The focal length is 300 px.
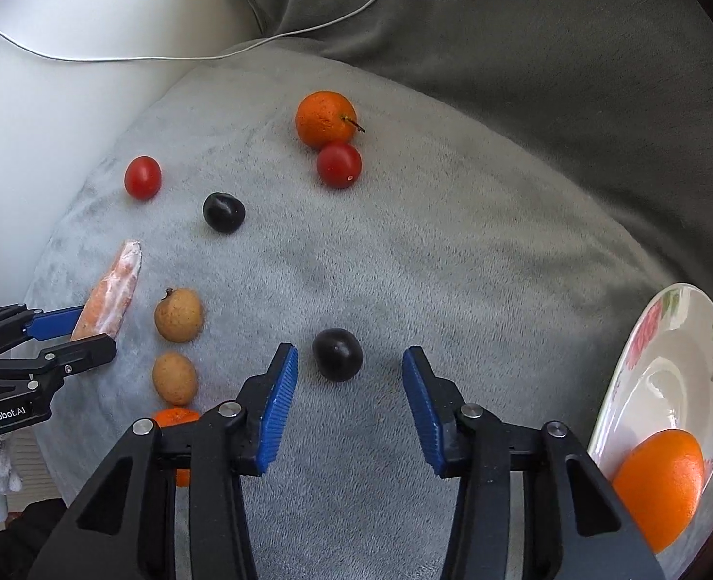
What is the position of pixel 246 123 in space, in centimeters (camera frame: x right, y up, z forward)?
(-7.8, 11.8, 17.9)

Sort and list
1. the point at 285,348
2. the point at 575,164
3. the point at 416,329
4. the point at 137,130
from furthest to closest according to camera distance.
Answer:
the point at 137,130
the point at 575,164
the point at 416,329
the point at 285,348

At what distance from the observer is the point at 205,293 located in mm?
148

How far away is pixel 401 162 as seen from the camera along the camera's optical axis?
15.6 centimetres

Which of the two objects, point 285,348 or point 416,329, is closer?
point 285,348

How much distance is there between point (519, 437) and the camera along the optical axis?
69 millimetres

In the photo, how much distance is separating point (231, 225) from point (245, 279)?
0.031 metres

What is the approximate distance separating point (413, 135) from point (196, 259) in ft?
0.484

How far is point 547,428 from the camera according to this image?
0.069m

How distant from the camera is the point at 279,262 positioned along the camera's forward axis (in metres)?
0.149

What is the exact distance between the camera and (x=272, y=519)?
111 mm

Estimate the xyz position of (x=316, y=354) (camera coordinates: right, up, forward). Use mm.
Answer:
(-17, -27, 123)

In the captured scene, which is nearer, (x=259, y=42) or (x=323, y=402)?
(x=323, y=402)

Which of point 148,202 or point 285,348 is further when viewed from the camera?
point 148,202

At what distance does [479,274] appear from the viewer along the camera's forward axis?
0.448 feet

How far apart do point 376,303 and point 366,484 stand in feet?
0.281

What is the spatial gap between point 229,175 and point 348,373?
0.140 meters

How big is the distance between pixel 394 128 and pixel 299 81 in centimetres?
9.3

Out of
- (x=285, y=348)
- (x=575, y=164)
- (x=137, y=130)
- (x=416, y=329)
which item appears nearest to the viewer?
(x=285, y=348)

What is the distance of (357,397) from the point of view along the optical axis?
128 mm

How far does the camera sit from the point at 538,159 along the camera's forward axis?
15.2 cm

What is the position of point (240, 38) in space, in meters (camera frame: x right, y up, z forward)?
(-0.133, 0.290, 0.235)
